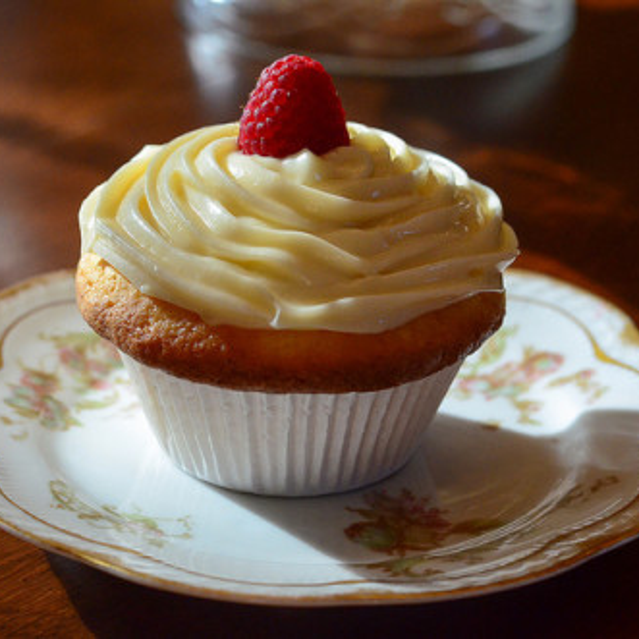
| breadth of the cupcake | 3.1 inches. |
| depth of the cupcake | 12.0 inches. |
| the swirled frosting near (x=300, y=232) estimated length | 3.1 inches. |
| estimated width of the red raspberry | 0.8 inches. |
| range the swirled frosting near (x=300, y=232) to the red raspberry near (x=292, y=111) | 1.0 inches. |
